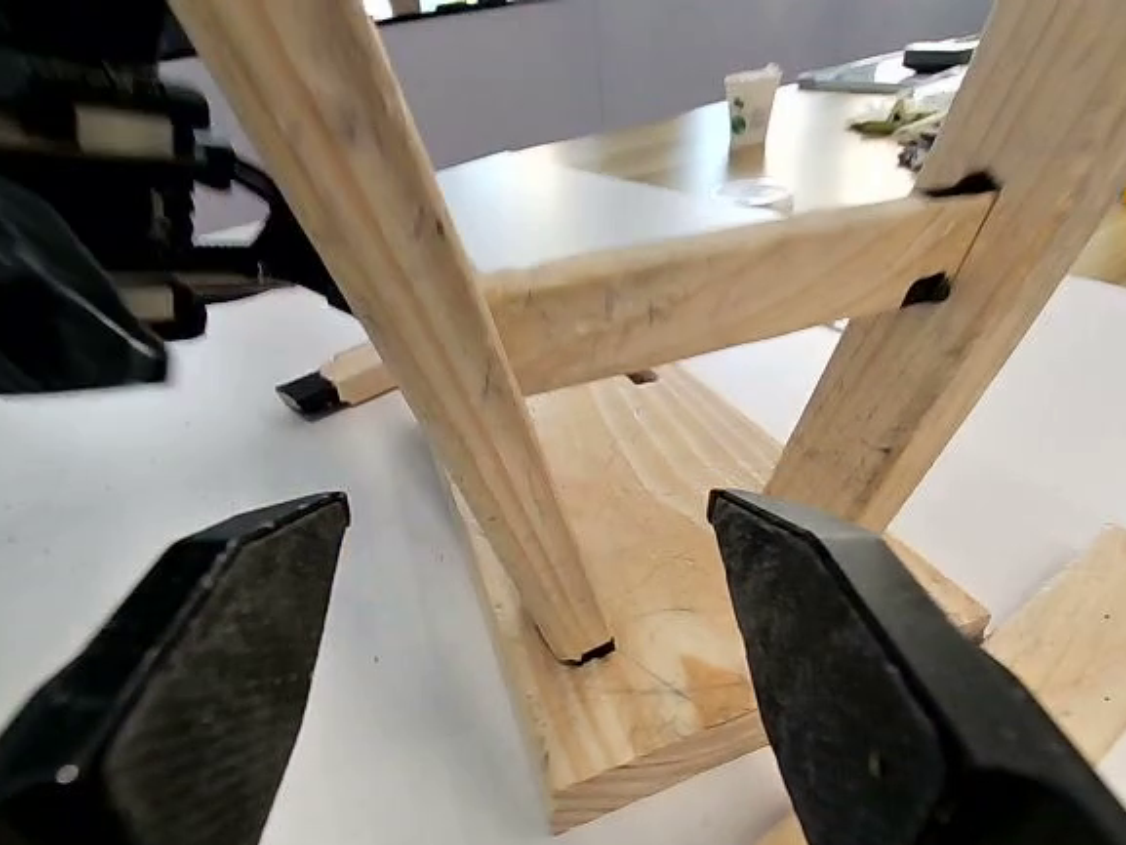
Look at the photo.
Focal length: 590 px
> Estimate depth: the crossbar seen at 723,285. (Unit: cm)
10.5 cm
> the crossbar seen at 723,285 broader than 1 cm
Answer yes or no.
yes
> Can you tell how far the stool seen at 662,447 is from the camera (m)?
0.250 m
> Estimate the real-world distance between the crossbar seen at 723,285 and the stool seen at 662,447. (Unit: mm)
148 mm
